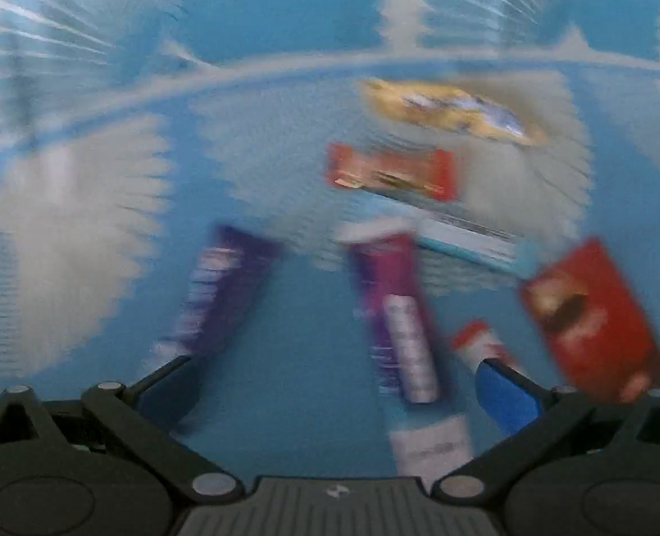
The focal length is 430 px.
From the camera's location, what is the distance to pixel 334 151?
24.6cm

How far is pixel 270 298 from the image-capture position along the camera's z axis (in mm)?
226

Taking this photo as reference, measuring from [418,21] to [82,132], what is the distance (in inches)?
9.07

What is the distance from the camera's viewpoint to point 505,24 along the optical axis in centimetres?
24.9

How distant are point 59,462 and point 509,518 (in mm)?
74

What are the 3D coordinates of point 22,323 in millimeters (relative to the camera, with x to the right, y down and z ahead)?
(-202, 37, 222)

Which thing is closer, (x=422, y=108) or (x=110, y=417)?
(x=110, y=417)

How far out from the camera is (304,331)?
0.220 metres

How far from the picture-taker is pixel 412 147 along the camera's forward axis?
0.808 ft

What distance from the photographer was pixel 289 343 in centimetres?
21.8

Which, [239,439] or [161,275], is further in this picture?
[161,275]

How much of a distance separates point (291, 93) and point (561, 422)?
234 mm

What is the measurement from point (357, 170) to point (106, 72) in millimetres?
171

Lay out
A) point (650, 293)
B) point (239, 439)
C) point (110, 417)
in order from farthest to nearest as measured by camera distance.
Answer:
point (650, 293), point (239, 439), point (110, 417)

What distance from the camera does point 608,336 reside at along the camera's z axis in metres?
0.212

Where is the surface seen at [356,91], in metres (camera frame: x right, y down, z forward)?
(0.017, -0.112, 0.251)

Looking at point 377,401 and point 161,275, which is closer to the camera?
point 377,401

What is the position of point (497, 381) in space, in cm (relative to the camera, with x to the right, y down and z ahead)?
(5.0, 3.4, 11.8)

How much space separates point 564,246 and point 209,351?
0.713 ft

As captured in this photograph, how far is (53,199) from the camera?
23.3cm

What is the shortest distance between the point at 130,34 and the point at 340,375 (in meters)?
0.231

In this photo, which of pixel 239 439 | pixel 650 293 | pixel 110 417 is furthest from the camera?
pixel 650 293

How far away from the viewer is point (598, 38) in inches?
10.50
